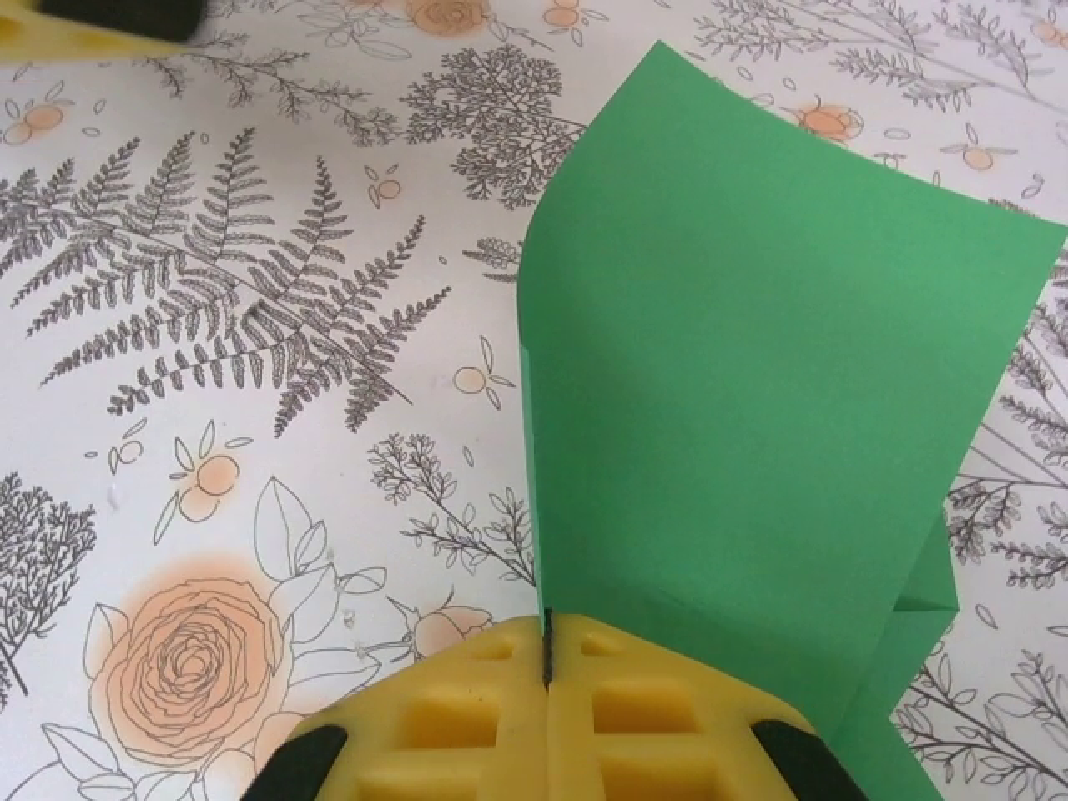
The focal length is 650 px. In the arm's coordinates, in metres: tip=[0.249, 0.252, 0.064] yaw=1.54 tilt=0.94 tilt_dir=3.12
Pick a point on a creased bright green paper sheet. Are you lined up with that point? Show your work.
Creased bright green paper sheet: pixel (721, 434)
Going straight down, the gripper lands at: (548, 683)
Gap right in the image ≈ 0.037 m
Gap up in the image ≈ 0.045 m
Image right, in the arm's axes = (cos(yaw), sin(yaw)) = (cos(1.54), sin(1.54)) = (0.031, 1.000)
Image up, in the arm's axes = (-sin(yaw), cos(yaw)) = (-1.000, 0.031)
Move = gap right × image right + gap up × image up = 0.037 × (0.031, 1.000) + 0.045 × (-1.000, 0.031) = (-0.044, 0.038) m
Target = tip + move = (0.249, 0.252) + (-0.044, 0.038) = (0.205, 0.290) m
Distance to move = √((-0.044)² + 0.038²) = 0.058 m
Lined up (within 0.02 m)? 0.058 ≥ 0.02, so no
